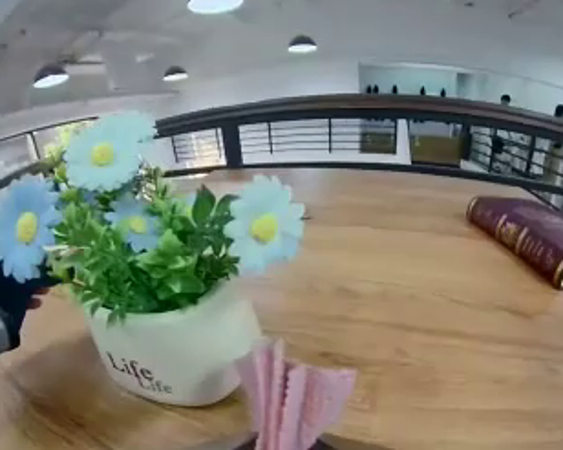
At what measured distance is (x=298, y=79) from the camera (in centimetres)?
564.1

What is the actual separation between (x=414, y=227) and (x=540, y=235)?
0.186 metres

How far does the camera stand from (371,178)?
74.2 cm

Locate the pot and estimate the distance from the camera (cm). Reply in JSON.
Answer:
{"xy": [169, 352], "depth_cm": 14.7}

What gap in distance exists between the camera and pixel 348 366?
18.5cm

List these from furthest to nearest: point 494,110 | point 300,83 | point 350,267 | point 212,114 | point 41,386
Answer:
point 300,83 > point 212,114 > point 494,110 > point 350,267 > point 41,386

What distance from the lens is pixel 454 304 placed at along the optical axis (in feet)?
0.796

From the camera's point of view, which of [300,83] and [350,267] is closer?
[350,267]

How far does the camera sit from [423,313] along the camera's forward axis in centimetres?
23.5

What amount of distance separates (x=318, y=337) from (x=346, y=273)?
4.29 inches

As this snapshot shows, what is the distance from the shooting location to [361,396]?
0.159 metres

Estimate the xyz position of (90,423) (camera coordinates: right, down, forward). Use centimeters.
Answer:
(-14.5, 13.6, 14.5)

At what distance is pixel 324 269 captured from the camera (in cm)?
32.0

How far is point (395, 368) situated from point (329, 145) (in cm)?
594.5

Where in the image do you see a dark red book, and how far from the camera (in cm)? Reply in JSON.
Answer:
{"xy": [540, 242], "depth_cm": 28.3}

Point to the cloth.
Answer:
(286, 427)

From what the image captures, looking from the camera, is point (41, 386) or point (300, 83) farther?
point (300, 83)

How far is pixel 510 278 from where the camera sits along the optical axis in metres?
0.276

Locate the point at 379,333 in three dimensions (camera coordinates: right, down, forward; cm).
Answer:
(8.5, 9.0, 21.5)

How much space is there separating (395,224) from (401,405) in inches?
13.06
